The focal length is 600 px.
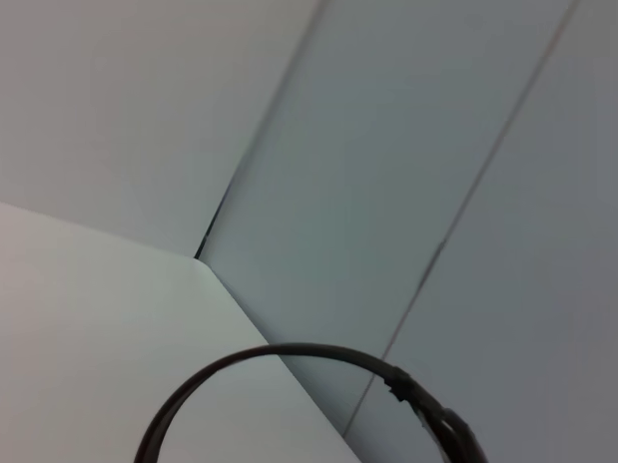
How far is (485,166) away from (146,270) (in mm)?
417

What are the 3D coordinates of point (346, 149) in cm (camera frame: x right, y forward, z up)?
(4.3, 68.2, 9.3)

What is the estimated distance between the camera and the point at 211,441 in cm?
45.7

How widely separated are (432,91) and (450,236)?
0.519 feet

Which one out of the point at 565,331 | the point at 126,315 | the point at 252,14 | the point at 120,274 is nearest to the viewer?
the point at 565,331

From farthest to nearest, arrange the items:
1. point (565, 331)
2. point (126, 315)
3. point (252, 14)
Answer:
point (252, 14) → point (126, 315) → point (565, 331)

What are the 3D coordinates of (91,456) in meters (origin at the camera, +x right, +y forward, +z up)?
(-0.135, 0.382, -0.140)

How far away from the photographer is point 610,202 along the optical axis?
0.430m

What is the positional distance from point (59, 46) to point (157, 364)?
1.261 ft

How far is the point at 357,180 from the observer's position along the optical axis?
2.148 feet

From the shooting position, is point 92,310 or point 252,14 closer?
point 92,310

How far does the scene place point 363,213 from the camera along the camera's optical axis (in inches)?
24.94

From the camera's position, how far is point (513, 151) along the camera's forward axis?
0.511m

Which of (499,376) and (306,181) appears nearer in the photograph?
(499,376)

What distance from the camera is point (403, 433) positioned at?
523 mm

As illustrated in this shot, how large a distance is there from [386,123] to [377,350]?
240mm

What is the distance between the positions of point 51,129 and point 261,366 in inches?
14.55

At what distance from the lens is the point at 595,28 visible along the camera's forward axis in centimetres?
48.3

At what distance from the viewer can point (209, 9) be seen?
0.739 meters

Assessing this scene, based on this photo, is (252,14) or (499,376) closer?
(499,376)

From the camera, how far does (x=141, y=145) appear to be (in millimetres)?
768

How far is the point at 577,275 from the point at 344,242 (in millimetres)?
262

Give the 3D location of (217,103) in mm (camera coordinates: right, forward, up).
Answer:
(-119, 790, 167)
